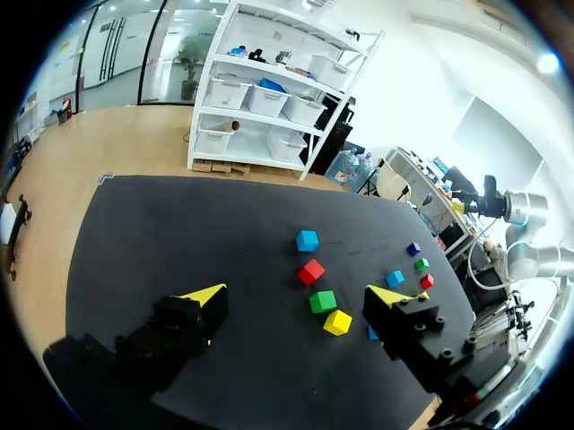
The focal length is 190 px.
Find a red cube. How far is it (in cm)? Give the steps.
Pixel: (311, 270)
Edges: (302, 280), (320, 264)
Size in the image = sqrt((320 - 302)^2 + (280 - 264)^2) = 24 px
Physical size: about 4.0 cm
Distance = focal length * physical size / size in the image = 190 * 4.0 / 24 = 31.7 cm
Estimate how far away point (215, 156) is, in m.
1.41
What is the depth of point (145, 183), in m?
0.30
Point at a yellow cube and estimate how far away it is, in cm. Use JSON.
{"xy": [337, 322], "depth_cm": 25.3}
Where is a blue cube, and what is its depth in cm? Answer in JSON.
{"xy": [308, 241], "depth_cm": 34.7}
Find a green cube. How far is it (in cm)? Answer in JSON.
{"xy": [321, 300], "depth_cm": 27.2}
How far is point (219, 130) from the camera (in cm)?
128.8
